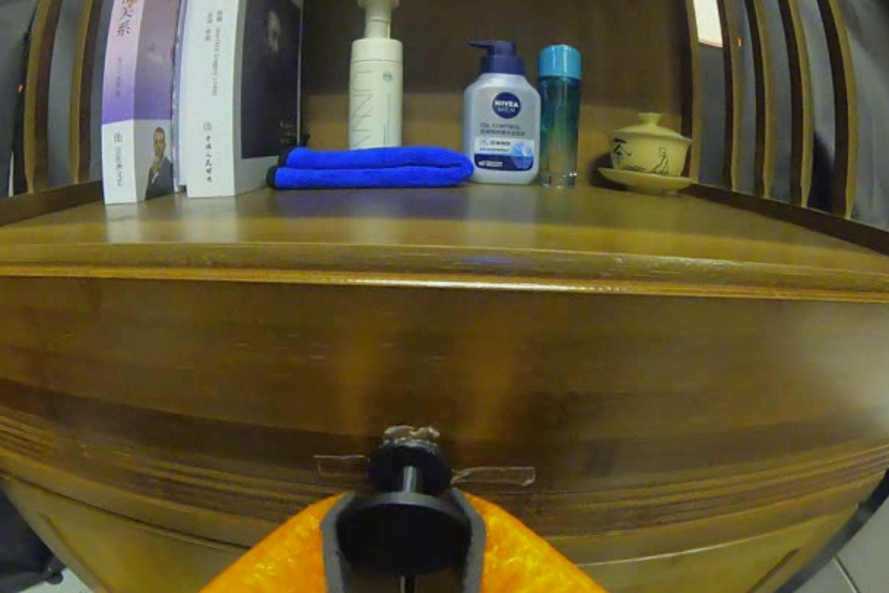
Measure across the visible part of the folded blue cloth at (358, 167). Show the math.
Physical span ≈ 13.0 cm
Edges: (276, 168), (472, 166)
Span in pixels = √((472 - 276)² + (168 - 166)²) = 196 px
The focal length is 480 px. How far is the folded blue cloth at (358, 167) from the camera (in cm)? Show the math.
Depth = focal length · physical span / span in pixels = 480 · 13.0 / 196 = 31.8 cm
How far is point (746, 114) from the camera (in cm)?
30.8
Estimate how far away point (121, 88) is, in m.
0.235
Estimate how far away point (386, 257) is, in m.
0.139
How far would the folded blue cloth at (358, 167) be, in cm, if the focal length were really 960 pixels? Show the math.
Depth = focal length · physical span / span in pixels = 960 · 13.0 / 196 = 63.7 cm
